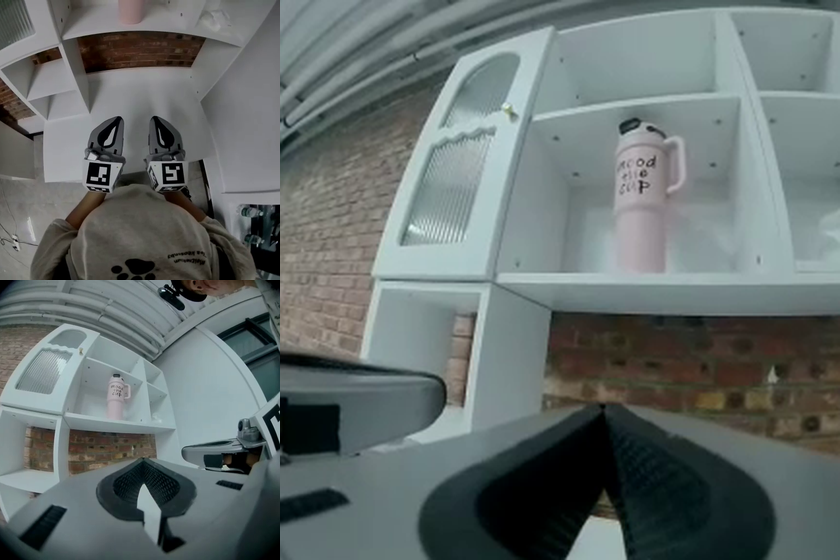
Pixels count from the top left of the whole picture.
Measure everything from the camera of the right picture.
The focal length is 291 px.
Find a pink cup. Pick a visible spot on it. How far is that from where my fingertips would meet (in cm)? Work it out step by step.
Where the fingertips would meet: pixel (583, 402), depth ≈ 10.7 cm
Pink cup: pixel (641, 196), depth ≈ 40.6 cm
Forward = object depth - fingertip depth = 40.6 - 10.7 = 29.9 cm
Right of the fingertips ≈ 6.3 cm
Down from the fingertips ≈ -14.9 cm
Total distance = √(forward² + right² + down²) = √(29.9² + 6.3² + (-14.9)²) = 34.0 cm
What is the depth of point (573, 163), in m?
0.631
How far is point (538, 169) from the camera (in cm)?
55.6
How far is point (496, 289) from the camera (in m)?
0.423
